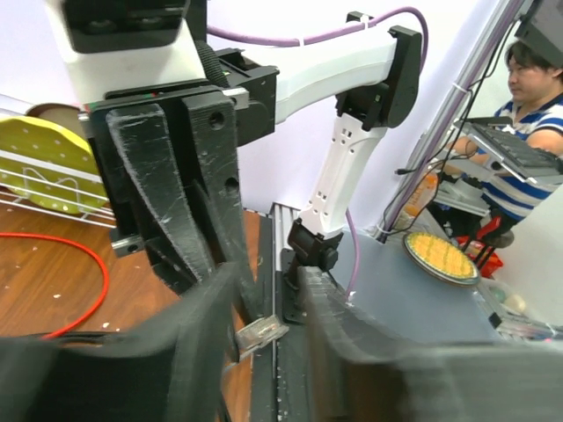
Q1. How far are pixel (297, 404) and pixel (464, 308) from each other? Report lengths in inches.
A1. Best guess: 20.1 inches.

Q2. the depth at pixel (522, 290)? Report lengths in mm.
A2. The camera is 2509 millimetres from pixel (522, 290).

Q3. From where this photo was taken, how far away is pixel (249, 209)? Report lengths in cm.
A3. 91.0 centimetres, roughly.

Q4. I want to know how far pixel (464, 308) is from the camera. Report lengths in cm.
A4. 78.0 centimetres.

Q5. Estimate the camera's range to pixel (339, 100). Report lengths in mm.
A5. The camera is 460 millimetres from pixel (339, 100).

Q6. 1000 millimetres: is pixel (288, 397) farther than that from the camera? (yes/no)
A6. no

